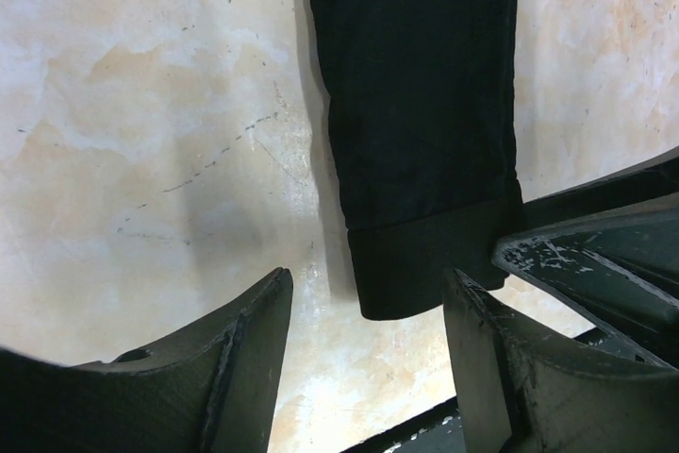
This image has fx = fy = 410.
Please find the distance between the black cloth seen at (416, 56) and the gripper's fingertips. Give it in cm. 8.7 centimetres
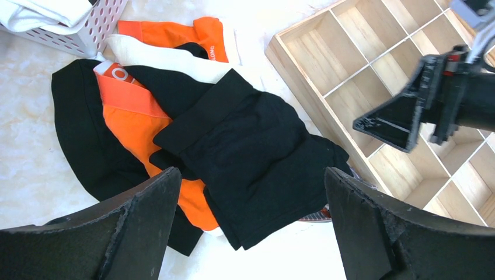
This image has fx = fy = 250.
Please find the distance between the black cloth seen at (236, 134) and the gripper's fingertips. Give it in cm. 13.7 centimetres
